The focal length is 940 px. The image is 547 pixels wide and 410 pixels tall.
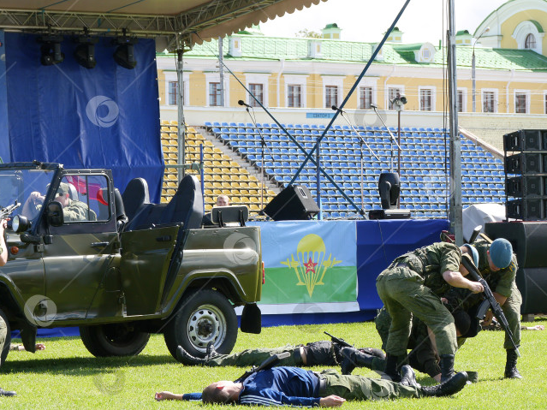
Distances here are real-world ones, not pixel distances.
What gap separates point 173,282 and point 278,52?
47975mm

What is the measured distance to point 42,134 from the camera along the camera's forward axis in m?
18.2

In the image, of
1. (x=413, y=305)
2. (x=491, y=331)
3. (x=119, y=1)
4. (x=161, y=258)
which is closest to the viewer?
(x=413, y=305)

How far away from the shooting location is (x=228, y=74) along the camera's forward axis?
52761 mm

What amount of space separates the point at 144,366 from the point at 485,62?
55827 millimetres

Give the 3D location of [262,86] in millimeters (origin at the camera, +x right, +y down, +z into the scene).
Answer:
(-650, -6952, 55141)

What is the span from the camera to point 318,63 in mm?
56137

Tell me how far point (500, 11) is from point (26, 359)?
6755 cm

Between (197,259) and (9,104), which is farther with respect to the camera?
(9,104)

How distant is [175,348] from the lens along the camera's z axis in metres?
10.7

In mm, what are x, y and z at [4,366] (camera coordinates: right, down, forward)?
(-2998, 1805, 10606)

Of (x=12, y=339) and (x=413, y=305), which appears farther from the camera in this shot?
(x=12, y=339)

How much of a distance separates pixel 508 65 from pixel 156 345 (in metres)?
55.1

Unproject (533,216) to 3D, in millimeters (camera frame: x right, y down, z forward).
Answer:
(4057, 187, 14666)

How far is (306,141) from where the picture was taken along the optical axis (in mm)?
38523

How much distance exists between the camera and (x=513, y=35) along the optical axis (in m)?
71.9

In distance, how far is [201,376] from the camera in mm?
9765

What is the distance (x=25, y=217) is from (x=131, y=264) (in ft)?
5.03

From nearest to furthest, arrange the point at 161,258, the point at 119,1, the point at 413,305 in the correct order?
the point at 413,305 → the point at 161,258 → the point at 119,1

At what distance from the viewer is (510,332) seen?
30.5 feet

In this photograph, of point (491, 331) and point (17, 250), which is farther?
point (491, 331)

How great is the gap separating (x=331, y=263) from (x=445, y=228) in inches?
79.3

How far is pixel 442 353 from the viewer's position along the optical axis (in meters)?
8.58
